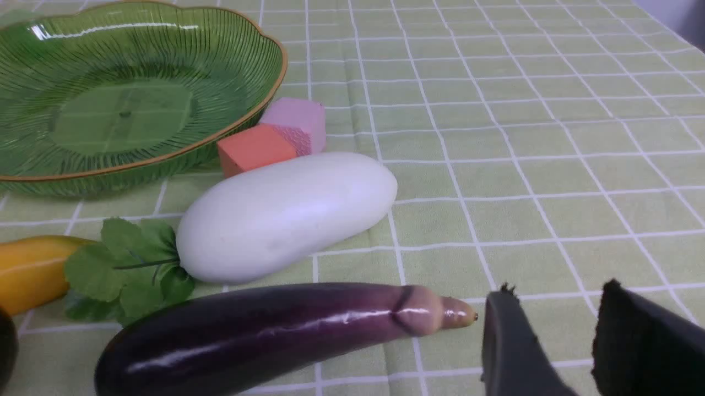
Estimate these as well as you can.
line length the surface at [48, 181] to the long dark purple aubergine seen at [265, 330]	16 cm
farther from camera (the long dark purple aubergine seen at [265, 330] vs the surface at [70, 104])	the surface at [70, 104]
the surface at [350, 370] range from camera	24 cm
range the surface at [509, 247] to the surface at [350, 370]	12 cm
